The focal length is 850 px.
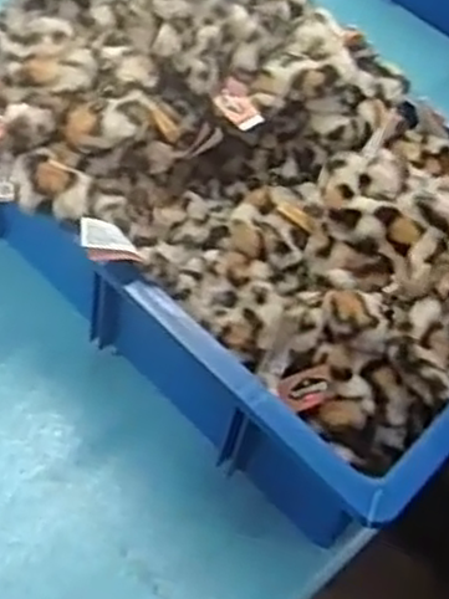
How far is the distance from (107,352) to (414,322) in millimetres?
214

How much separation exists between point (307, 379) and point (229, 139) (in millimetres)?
226

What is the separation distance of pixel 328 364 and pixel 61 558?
20.4 centimetres

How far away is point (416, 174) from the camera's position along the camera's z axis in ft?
2.11

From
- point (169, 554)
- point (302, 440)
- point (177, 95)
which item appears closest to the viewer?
point (302, 440)

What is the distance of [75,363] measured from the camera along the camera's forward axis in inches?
23.75

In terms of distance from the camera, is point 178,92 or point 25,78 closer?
point 25,78

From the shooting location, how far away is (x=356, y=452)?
22.41 inches

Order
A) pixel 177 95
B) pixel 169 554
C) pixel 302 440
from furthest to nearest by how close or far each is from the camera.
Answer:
pixel 177 95 > pixel 169 554 > pixel 302 440

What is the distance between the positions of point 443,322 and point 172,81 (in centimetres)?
26.5

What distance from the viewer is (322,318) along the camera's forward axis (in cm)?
58.9

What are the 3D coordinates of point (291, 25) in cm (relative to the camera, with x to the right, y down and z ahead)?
(5.3, -21.5, 64.8)

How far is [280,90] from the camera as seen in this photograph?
0.62 meters

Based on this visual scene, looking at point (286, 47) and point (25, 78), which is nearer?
point (25, 78)

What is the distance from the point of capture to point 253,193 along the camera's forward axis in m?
0.64

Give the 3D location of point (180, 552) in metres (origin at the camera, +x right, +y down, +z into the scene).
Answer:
(-0.027, 0.154, 0.546)

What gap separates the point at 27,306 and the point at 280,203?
0.20 meters

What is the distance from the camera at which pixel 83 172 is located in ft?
1.83

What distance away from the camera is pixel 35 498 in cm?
55.2

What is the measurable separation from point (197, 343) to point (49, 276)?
176 millimetres

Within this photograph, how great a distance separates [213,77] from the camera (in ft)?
2.00

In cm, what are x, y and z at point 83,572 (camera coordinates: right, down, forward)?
(-8.5, 16.2, 53.2)

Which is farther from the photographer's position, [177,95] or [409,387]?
[177,95]
